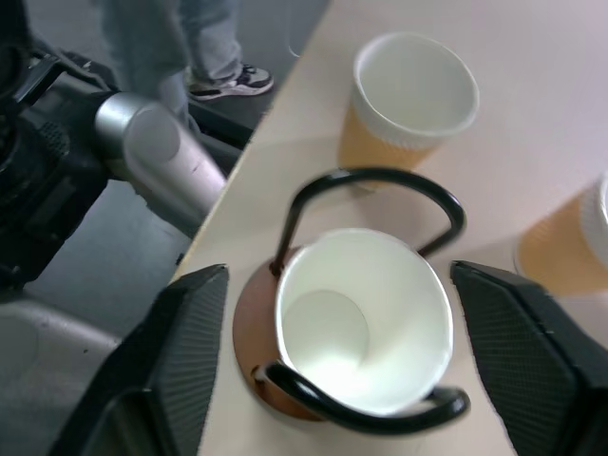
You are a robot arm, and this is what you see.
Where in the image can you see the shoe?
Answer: (233, 80)
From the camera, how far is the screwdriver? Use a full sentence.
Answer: I can't find the screwdriver in this picture.
